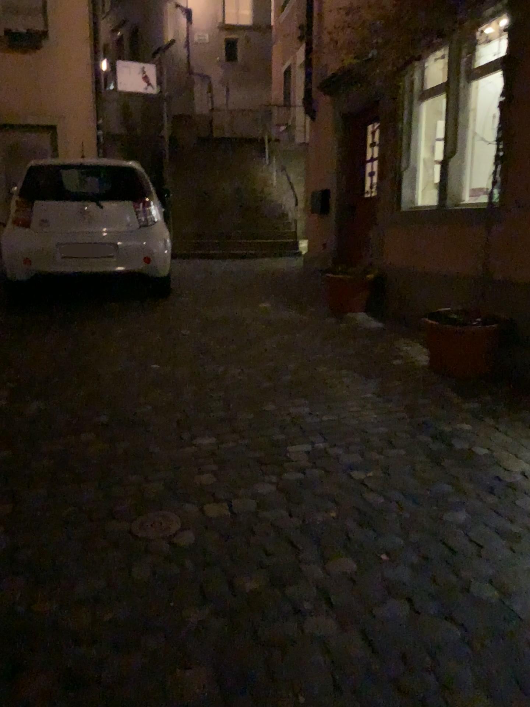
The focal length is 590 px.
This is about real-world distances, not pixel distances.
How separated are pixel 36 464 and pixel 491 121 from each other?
3.50 metres

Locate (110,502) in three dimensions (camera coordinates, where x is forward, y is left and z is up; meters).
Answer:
(2.39, 0.62, -0.64)

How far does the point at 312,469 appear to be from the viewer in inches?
104

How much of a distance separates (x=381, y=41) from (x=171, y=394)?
2.90 metres

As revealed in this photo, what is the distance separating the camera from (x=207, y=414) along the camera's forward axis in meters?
3.25

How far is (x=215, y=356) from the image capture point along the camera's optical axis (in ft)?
13.9

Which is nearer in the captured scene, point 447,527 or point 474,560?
point 474,560

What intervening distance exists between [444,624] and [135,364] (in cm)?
283

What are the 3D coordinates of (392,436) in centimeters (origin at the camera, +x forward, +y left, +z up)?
(297, -65, -46)

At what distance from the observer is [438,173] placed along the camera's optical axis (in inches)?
187

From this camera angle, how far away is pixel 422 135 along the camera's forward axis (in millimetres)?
4961

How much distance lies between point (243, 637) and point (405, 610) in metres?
0.50

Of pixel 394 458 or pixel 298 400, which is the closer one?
pixel 394 458

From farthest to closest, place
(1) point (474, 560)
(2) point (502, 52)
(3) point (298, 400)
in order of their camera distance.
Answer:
(2) point (502, 52) > (3) point (298, 400) > (1) point (474, 560)

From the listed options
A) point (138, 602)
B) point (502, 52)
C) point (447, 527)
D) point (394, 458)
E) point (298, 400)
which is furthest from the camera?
point (502, 52)

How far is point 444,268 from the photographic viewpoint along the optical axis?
4.71 meters

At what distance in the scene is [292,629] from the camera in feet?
5.63

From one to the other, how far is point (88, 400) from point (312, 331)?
202cm

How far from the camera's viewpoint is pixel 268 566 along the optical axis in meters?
2.00

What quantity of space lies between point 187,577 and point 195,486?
594 millimetres

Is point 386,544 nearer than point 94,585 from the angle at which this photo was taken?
No

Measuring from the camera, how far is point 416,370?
3.97m

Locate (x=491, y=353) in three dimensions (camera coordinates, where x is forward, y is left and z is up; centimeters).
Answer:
(384, -149, -5)
